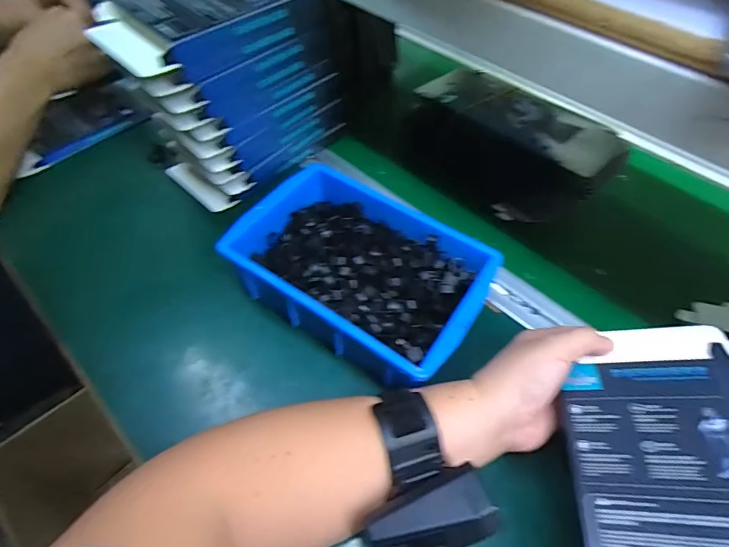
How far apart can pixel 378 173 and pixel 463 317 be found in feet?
0.87

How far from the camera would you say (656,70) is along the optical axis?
0.23 m

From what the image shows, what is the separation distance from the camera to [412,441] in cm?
24.7

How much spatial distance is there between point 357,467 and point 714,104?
0.28 meters

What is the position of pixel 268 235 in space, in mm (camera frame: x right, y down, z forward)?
(-90, -35, 383)

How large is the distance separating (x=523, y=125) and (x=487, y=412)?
317 mm

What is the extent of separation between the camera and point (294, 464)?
233 mm

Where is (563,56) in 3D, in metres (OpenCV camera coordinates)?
(0.123, -0.135, 0.255)

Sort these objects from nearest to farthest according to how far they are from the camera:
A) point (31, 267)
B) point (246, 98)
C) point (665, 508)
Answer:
point (665, 508)
point (246, 98)
point (31, 267)

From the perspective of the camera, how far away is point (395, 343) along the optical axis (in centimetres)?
31.6

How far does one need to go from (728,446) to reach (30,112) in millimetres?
720

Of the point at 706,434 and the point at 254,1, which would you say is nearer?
the point at 706,434

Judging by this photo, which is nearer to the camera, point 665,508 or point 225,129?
point 665,508

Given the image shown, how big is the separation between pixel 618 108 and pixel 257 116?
31.3 cm

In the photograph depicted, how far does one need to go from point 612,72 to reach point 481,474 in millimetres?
269

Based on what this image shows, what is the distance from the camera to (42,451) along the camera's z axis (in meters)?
0.71

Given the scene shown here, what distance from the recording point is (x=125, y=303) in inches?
31.18

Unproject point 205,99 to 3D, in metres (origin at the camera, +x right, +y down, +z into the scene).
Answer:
(-0.138, -0.151, 0.358)

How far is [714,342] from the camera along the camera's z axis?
0.925ft

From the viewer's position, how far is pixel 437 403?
0.848ft

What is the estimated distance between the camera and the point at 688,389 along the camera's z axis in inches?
10.44

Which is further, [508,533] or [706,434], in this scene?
[508,533]

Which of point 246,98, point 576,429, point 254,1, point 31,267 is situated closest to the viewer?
point 576,429
